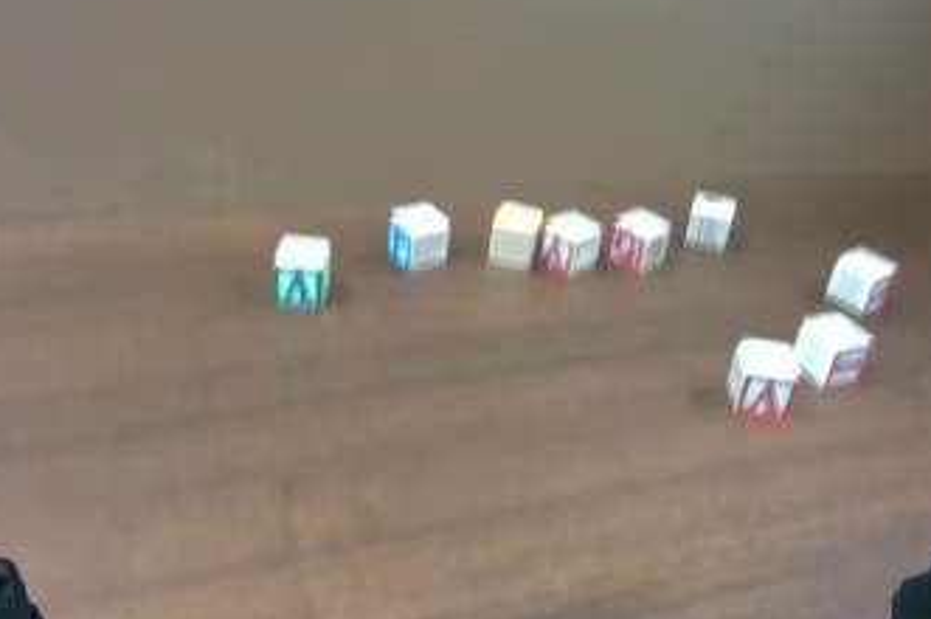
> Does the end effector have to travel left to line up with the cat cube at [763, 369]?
no
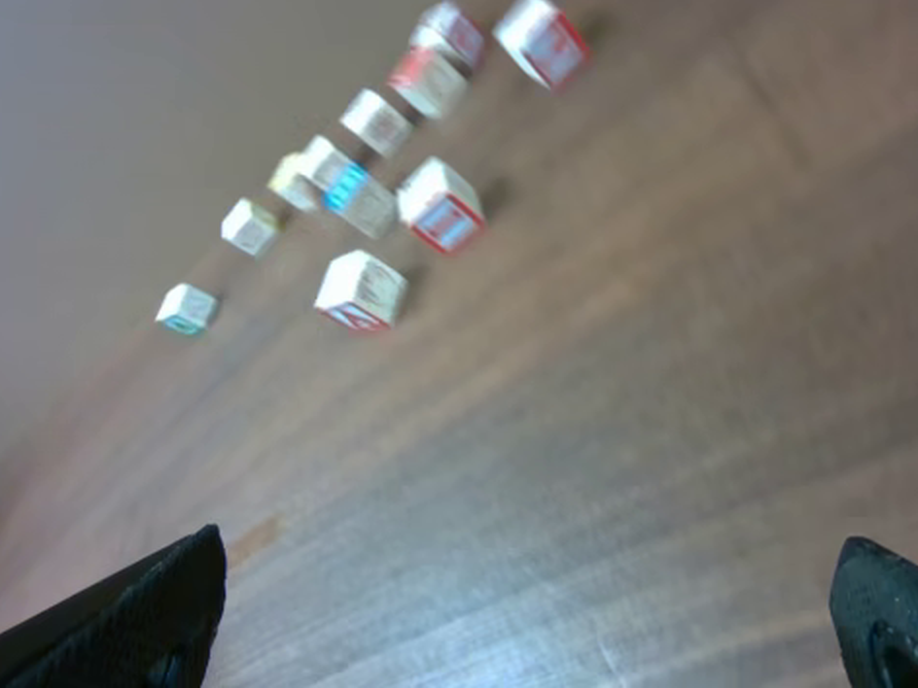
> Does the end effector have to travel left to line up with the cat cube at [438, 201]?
yes
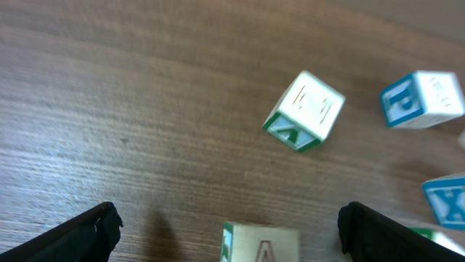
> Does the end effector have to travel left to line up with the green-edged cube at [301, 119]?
no
